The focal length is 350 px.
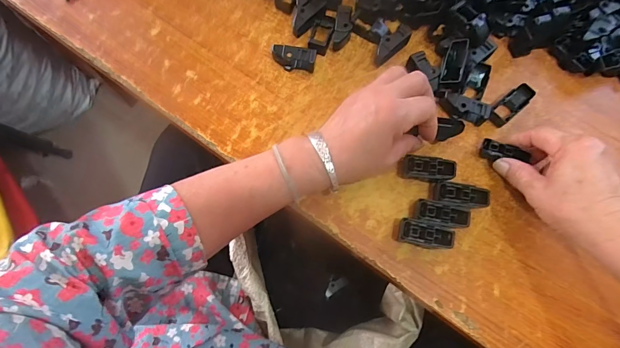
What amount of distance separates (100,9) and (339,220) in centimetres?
37.6

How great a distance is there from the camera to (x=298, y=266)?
0.608 m

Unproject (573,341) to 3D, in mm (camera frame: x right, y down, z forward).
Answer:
(242, 155, 322)

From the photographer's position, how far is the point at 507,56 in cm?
41.1

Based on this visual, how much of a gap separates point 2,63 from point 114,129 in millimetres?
285

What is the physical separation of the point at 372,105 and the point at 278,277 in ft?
1.294

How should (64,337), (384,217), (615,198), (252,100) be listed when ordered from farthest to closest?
(252,100) → (384,217) → (615,198) → (64,337)

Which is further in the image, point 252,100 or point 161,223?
point 252,100

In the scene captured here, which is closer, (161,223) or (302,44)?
(161,223)

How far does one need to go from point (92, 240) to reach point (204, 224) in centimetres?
7.7

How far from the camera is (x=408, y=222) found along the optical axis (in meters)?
0.333

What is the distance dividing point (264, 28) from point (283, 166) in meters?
0.205

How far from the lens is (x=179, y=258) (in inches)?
10.76

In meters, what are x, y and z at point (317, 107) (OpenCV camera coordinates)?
(0.008, -0.074, 0.388)

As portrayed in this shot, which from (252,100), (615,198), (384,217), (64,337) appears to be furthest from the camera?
(252,100)

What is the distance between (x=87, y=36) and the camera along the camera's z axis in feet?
1.331

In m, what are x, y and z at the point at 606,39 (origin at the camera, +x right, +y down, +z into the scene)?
(0.351, -0.159, 0.414)

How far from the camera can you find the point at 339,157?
1.016ft

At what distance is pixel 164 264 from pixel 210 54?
0.249 metres

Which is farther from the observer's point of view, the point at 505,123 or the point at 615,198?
the point at 505,123

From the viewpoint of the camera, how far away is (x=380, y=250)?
13.42 inches

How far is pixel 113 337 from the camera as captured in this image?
23.0cm

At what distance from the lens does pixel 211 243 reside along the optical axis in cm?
29.1
